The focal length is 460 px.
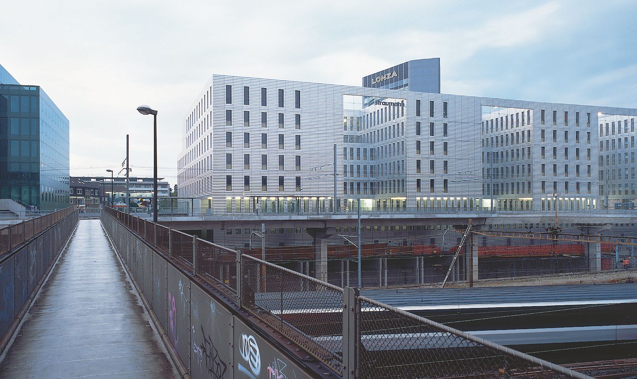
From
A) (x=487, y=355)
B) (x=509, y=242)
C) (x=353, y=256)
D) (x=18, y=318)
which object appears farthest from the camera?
(x=509, y=242)

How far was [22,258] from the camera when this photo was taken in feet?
38.6

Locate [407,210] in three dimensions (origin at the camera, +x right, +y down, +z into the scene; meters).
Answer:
(13.10, 3.05, 68.06)

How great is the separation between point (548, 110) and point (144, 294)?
262ft

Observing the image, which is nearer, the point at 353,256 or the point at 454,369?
the point at 454,369

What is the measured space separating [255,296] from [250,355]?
1.01 m

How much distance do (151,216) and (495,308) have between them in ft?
135

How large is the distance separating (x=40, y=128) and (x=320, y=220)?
42.5 meters

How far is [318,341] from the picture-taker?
4543 millimetres

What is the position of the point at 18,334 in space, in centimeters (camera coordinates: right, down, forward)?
(-654, 316, 1009)

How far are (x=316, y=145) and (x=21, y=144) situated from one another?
134ft

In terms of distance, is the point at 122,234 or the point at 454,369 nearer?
the point at 454,369

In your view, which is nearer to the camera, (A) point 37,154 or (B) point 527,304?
(B) point 527,304

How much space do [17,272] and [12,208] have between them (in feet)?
196

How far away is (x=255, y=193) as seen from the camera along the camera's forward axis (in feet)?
206

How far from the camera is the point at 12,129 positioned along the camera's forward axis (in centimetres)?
6372

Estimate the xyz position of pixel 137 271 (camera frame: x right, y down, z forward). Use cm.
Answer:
(-608, 274, 1549)

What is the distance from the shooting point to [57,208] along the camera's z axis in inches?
3091

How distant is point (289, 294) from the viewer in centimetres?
526

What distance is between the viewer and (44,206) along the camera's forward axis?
68.1 metres

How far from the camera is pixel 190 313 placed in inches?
309

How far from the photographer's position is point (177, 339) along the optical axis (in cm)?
874

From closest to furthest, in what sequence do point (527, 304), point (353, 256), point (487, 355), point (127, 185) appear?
1. point (487, 355)
2. point (527, 304)
3. point (127, 185)
4. point (353, 256)
